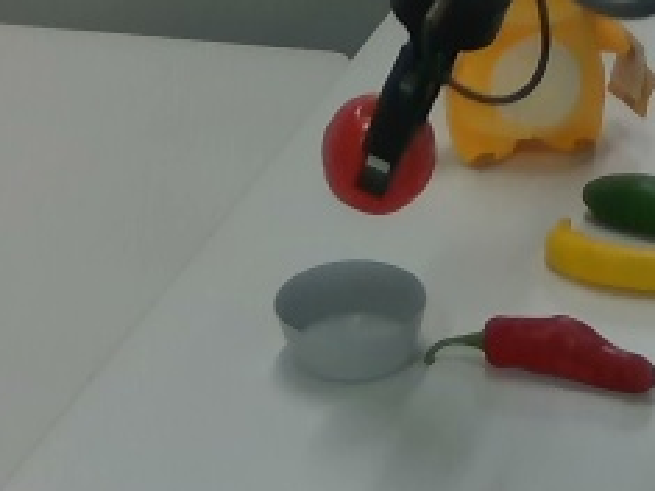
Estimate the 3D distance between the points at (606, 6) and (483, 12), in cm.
13.8
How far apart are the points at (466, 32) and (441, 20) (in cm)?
1.8
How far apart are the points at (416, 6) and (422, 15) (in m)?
0.006
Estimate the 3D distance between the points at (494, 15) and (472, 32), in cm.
1.7
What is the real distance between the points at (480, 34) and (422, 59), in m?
0.04
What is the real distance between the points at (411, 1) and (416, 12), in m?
0.008
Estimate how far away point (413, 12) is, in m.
1.08
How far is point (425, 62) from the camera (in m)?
1.09
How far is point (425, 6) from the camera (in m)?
1.07
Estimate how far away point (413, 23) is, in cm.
107.9
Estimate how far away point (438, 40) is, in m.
1.08
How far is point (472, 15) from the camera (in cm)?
106.5
